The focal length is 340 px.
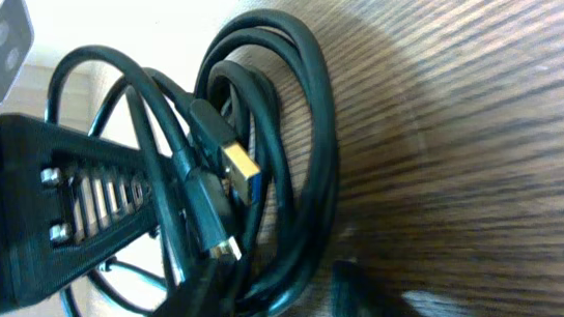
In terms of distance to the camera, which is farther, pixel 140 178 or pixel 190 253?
pixel 140 178

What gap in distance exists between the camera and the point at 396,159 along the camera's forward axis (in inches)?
3.44

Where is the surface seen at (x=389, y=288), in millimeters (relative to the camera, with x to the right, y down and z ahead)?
(28, 34, 89)

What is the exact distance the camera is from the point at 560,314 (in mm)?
59

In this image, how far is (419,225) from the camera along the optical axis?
8.2 cm

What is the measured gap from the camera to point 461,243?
0.241 ft

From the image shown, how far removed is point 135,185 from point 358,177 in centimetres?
9.0

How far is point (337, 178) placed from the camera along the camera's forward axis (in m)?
0.099

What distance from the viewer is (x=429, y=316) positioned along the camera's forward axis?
0.079 meters

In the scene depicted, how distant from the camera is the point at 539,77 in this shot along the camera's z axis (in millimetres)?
62

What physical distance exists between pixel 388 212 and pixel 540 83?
44 millimetres

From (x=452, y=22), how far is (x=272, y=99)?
70 millimetres

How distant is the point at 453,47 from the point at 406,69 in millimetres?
12

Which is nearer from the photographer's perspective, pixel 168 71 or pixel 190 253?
pixel 190 253

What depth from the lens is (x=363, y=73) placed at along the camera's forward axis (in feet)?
0.319

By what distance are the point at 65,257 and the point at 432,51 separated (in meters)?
0.124

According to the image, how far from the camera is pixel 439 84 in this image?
7.8 centimetres

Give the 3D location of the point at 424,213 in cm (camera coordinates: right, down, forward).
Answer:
(3.4, 1.3, 8.1)

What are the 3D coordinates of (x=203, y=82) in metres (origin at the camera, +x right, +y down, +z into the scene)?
(-0.034, -0.033, 0.147)

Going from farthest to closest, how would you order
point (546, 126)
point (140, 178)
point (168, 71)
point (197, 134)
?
point (168, 71) → point (140, 178) → point (197, 134) → point (546, 126)

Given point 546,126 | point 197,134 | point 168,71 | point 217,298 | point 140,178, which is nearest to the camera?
point 546,126

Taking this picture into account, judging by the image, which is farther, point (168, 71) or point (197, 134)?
point (168, 71)

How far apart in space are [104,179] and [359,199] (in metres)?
0.096
